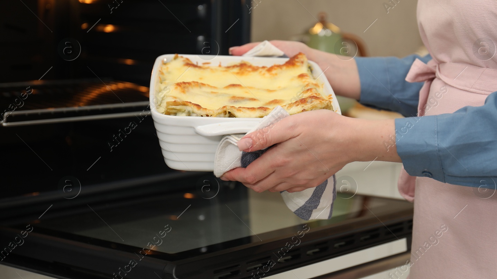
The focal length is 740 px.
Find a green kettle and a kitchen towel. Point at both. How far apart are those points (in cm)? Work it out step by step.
Green kettle: pixel (334, 46), depth ~ 169.7 cm
Kitchen towel: pixel (237, 159), depth ~ 85.3 cm
Gap in the image plane ~ 27.7 cm
Depth gap = 169.7 - 85.3 = 84.4 cm
Straight-line distance = sqrt(gap in the image plane**2 + depth gap**2) = sqrt(27.7**2 + 84.4**2) = 88.8 cm
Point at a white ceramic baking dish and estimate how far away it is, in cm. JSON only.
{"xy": [207, 131], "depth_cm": 82.5}
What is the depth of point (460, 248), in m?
0.934
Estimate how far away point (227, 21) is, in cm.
115.0
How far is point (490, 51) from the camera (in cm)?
88.8
